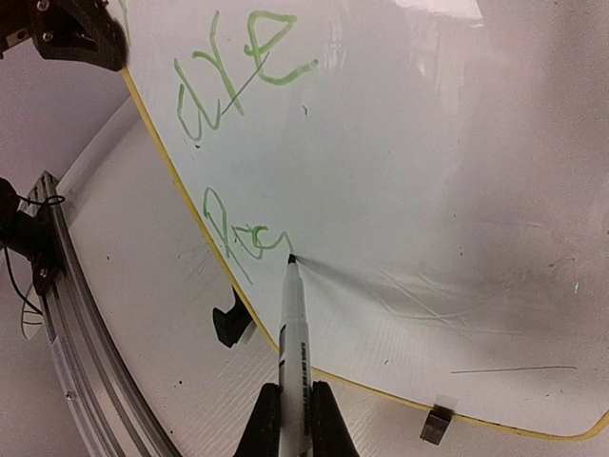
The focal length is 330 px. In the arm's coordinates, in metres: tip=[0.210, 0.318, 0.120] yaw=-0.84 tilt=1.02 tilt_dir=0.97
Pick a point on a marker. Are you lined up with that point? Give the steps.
Marker: pixel (293, 344)
Spot straight below the gripper: (304, 394)
Gap right in the image ≈ -0.003 m
Gap up in the image ≈ 0.018 m
Image right, in the arm's axes = (cos(yaw), sin(yaw)) = (cos(-0.84), sin(-0.84)) = (0.667, -0.745)
Image up, in the arm's axes = (-sin(yaw), cos(yaw)) = (0.745, 0.667)
Move = gap right * image right + gap up * image up = -0.003 * (0.667, -0.745) + 0.018 * (0.745, 0.667) = (0.011, 0.014) m
Target = tip + move = (0.210, 0.318) + (0.011, 0.014) = (0.221, 0.332) m
Length of the move = sqrt(0.011^2 + 0.014^2) = 0.018 m
Lined up (within 0.02 m)? 0.018 < 0.02, so yes
